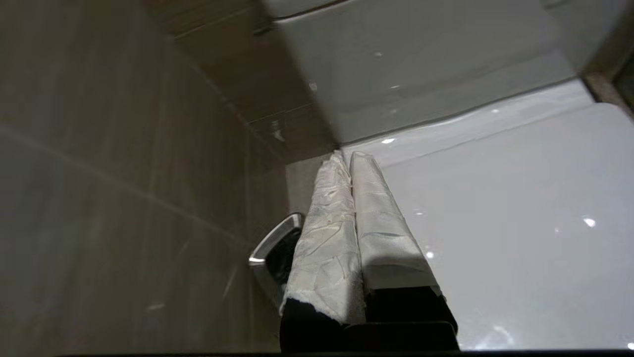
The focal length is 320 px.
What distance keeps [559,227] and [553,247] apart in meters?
0.029

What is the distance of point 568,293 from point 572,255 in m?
0.048

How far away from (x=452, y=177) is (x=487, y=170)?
50 millimetres

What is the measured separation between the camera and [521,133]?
484 millimetres

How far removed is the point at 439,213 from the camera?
472 mm

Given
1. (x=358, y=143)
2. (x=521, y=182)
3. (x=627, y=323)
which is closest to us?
(x=627, y=323)

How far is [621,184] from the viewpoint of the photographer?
0.415 meters

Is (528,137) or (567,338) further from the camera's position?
(528,137)

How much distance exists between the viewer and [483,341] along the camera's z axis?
0.391m

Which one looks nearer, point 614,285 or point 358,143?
point 614,285

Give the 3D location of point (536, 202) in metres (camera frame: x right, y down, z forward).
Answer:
(0.305, 0.026, 0.437)

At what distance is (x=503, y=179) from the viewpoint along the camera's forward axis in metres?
0.465

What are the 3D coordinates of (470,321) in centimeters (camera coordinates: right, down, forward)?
(19.8, 17.6, 40.3)

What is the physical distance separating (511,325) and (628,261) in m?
0.159

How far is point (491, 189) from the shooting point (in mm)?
464

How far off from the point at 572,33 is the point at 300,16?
1.225 ft

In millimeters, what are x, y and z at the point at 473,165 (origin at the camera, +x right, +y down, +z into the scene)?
(240, -27, 486)

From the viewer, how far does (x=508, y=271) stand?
0.413 metres

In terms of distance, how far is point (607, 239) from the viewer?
0.395 metres

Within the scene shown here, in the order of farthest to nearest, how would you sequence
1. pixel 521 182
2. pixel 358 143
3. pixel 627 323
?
pixel 358 143 > pixel 521 182 > pixel 627 323

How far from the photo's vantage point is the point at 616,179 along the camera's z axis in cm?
41.9

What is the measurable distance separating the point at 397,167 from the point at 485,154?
133 millimetres
